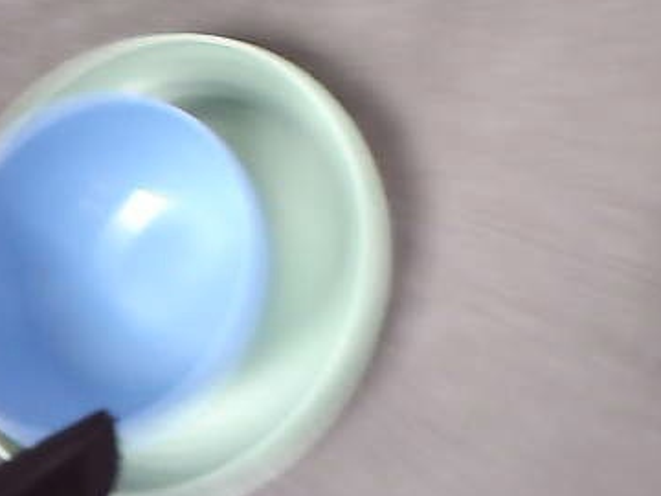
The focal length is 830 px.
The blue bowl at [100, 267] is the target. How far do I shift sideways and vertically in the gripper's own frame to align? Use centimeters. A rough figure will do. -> To center the blue bowl at [100, 267] on the tool axis, the gripper moves 14 cm to the left and 7 cm down.
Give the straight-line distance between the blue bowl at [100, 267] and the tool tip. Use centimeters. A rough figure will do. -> Distance is 27 cm.
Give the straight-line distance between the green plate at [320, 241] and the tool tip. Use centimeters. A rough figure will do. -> Distance is 22 cm.
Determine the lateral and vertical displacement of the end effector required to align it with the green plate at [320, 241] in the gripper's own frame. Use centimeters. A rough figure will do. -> Move the gripper 4 cm to the left and 5 cm down.
